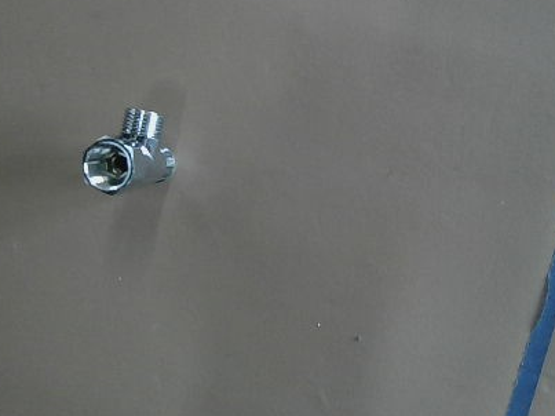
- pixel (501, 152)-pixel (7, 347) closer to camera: pixel (501, 152)
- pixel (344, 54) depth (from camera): 31.6 cm
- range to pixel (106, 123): 34.5 cm
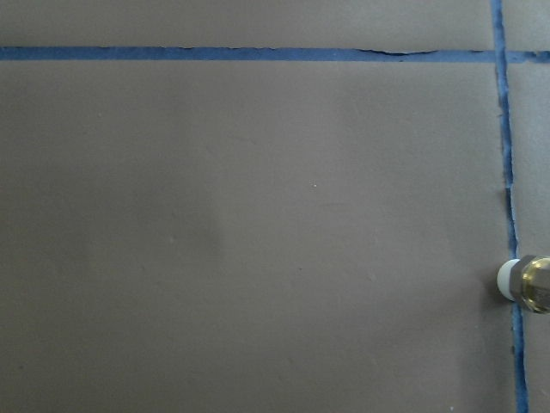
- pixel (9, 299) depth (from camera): 27.4 cm
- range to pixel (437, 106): 31.0 cm
